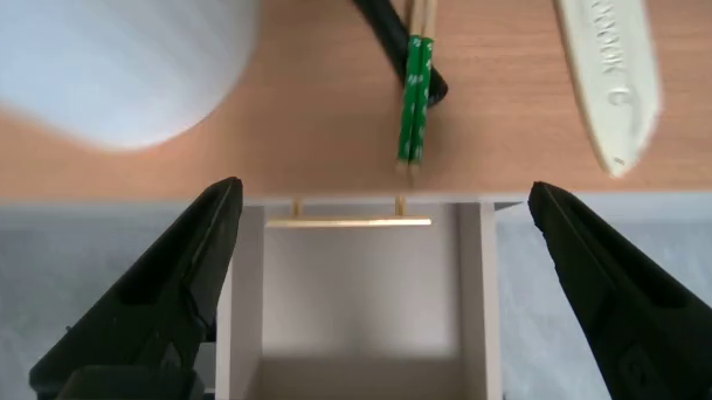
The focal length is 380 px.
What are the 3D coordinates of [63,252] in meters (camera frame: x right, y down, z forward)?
(-0.798, 0.142, 1.051)

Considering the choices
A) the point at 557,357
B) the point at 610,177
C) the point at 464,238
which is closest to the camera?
the point at 610,177

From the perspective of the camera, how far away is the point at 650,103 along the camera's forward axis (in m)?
0.251

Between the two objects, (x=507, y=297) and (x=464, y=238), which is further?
(x=507, y=297)

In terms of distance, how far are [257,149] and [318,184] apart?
0.047m

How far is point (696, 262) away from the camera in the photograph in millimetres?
939

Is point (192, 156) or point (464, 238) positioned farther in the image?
point (464, 238)

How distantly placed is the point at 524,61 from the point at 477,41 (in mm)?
34

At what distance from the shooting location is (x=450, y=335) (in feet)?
2.004

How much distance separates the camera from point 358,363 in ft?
2.011

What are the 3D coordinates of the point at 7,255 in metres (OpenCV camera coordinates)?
(-0.956, 0.153, 1.059)

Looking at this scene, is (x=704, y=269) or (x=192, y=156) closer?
(x=192, y=156)

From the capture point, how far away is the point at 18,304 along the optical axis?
104.3cm

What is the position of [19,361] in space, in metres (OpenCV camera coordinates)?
(-0.894, 0.431, 1.026)

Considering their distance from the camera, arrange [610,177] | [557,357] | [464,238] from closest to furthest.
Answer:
[610,177] → [464,238] → [557,357]

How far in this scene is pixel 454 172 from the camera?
0.824 ft

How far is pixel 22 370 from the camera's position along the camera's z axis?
1.025 meters

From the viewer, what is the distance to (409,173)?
0.251m

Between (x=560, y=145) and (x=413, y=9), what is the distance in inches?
5.25

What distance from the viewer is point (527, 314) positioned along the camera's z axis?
94.6cm

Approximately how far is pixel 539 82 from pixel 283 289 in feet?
1.639

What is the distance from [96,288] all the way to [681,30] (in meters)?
1.256

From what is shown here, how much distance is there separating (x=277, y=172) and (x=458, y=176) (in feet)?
0.390
